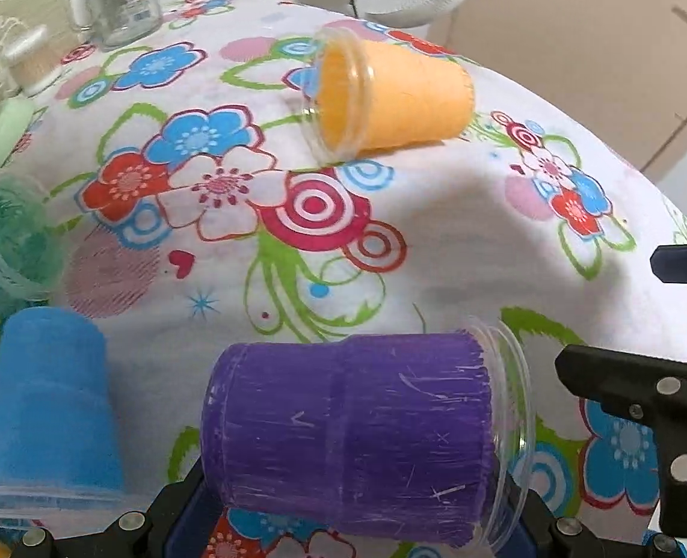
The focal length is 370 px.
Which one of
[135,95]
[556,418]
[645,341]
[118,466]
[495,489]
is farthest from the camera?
[135,95]

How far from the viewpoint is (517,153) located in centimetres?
22.7

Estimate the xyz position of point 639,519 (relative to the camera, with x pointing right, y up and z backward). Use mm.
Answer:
(166, -121, -120)

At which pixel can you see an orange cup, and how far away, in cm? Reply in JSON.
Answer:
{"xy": [392, 95], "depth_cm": 16.2}

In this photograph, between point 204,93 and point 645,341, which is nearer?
point 645,341

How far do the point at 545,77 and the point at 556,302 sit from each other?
3.868 ft

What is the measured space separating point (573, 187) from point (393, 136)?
13.7 cm

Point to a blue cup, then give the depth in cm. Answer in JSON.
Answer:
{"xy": [49, 411], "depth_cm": 9.1}

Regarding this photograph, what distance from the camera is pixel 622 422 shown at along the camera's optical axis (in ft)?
0.479

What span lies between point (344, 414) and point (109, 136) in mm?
268

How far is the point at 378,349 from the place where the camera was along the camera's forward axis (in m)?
0.095

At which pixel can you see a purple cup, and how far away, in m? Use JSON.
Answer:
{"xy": [350, 435], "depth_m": 0.079}

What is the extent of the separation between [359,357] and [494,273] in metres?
0.117

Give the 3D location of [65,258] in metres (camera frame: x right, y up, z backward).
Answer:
(-0.163, 0.021, -0.173)

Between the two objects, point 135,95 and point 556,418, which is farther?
point 135,95

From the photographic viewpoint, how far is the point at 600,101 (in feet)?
2.886

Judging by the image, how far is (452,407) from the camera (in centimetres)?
7.7

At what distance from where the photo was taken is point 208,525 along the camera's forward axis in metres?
0.077

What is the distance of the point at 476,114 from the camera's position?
0.797 feet

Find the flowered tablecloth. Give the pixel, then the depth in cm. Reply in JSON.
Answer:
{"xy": [440, 243], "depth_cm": 18.6}

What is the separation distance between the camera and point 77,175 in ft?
0.675
